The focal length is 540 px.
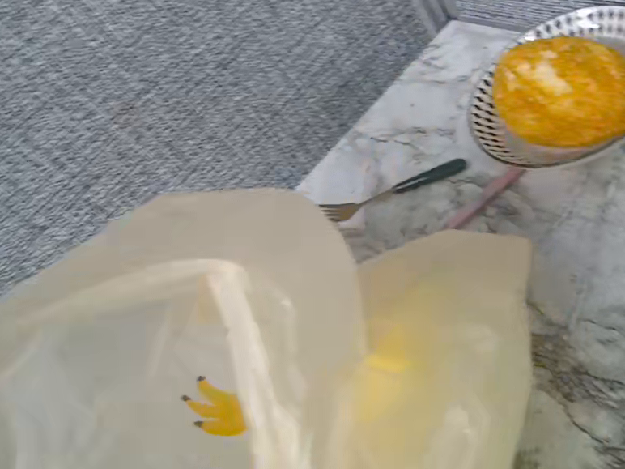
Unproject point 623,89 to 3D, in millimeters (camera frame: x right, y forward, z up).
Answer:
(262, 406, 115)

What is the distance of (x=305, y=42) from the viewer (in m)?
0.721

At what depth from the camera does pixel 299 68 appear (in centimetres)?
73.2

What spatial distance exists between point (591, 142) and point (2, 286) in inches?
25.11

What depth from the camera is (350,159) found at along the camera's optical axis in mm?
708

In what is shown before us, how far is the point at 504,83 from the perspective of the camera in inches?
19.18

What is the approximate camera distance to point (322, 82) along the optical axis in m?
0.750

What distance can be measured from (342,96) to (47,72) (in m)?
0.327

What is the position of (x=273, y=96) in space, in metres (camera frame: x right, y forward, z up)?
(-0.043, 0.733, 0.168)

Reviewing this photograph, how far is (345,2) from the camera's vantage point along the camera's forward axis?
72.0 cm

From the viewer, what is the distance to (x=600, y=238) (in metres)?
0.411

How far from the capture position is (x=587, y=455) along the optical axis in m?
0.333

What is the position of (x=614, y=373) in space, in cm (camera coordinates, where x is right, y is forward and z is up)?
(21.2, 34.8, -9.3)

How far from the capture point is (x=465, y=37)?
2.344ft

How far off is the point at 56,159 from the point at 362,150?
0.330 meters

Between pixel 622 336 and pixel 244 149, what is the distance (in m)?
0.524
